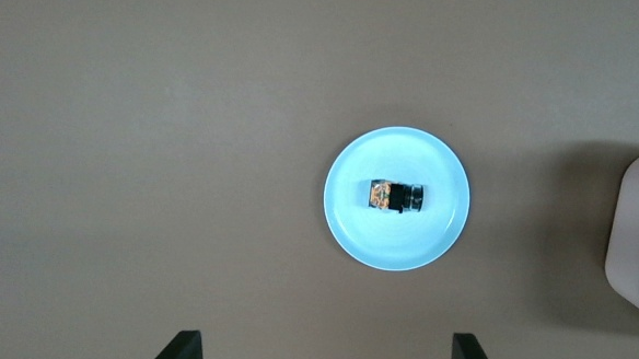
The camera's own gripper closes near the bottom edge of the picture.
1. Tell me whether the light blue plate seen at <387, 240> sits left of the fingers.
No
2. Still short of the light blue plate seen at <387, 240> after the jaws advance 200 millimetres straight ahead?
Yes
